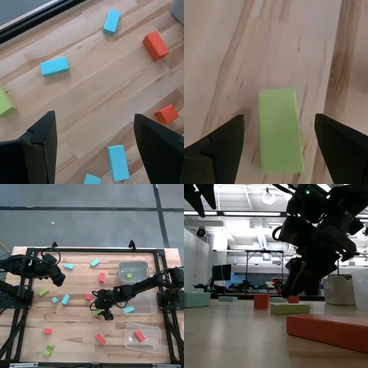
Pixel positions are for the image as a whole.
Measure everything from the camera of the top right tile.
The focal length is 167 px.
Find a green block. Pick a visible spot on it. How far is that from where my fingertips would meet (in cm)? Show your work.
Where the fingertips would meet: at (282, 121), depth ≈ 10.9 cm
Green block: at (277, 130), depth ≈ 12.1 cm
Forward = object depth − fingertip depth = 12.1 − 10.9 = 1.2 cm
Right of the fingertips ≈ -0.2 cm
Down from the fingertips ≈ 0.9 cm
Straight-line distance = √(forward² + right² + down²) = √(1.2² + (-0.2)² + 0.9²) = 1.5 cm
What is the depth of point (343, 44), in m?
0.153
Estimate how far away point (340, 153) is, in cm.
7.6
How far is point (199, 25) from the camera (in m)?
0.177
